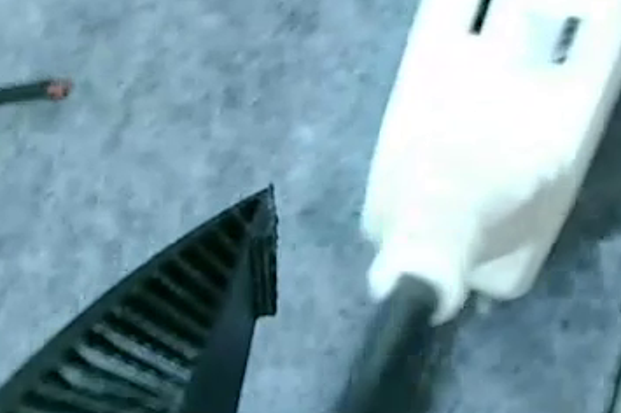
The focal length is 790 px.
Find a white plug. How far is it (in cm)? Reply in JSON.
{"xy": [523, 37], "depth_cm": 11.3}
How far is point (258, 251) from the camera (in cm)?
11.4
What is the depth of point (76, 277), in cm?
15.9
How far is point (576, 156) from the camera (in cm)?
11.3
